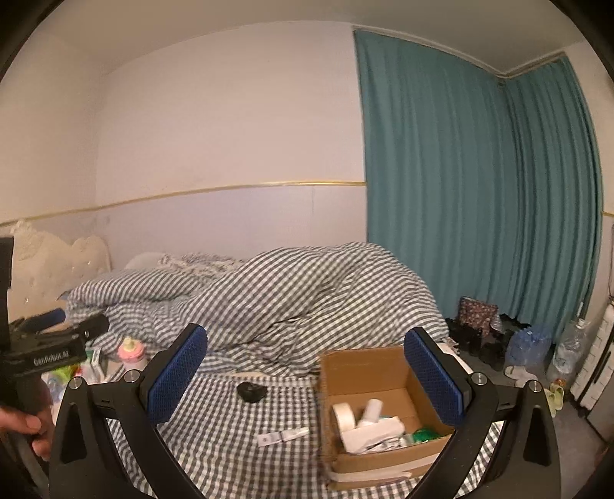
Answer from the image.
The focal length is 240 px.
### Check the photo: how much farther is the pink bottle at (132, 351) than the white bottle at (371, 410)?
Approximately 0.103 metres

### Guess how far the green packet at (424, 436) is from the lens.
Approximately 0.318 metres

### the spot at pixel (445, 382) further from lens than the white tube at (285, 437)
True or false?
False

